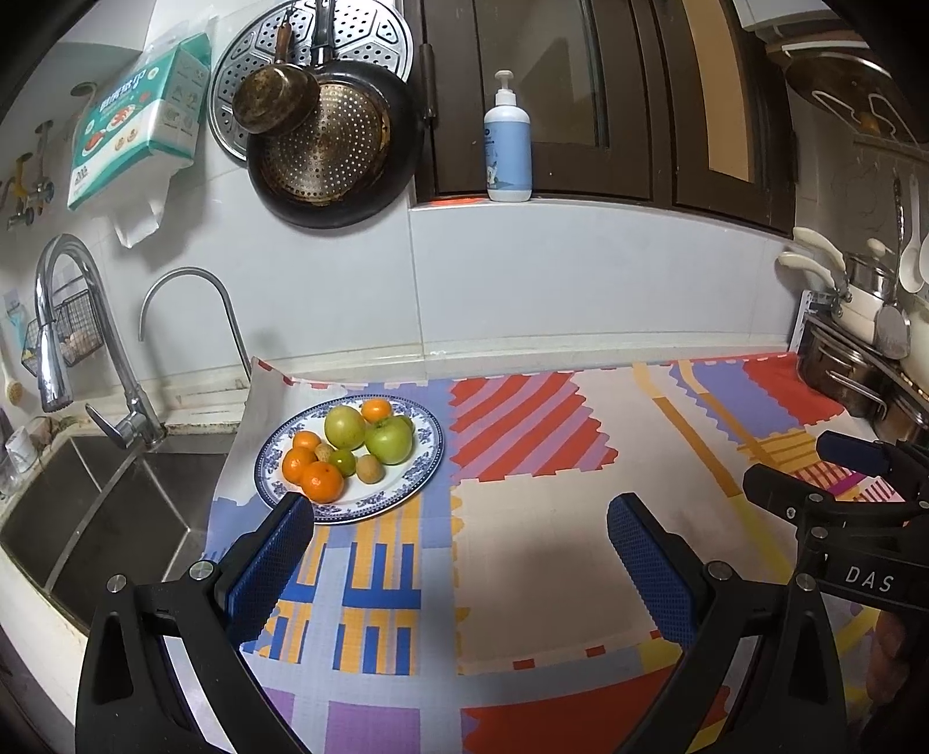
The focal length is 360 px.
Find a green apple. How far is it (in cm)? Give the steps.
Location: (388, 441)
Edge pixels: (370, 452), (411, 431)
Apparent span = √((411 - 370)² + (452 - 431)²) = 46 px
Real span ≈ 4.6 cm
Depth = focal length · real span / apparent span = 360 · 4.6 / 46 = 36.0 cm
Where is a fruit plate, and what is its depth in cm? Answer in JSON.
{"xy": [363, 501], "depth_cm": 31.3}
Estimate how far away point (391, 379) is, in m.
0.50
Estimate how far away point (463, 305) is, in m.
0.46
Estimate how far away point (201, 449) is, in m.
0.43
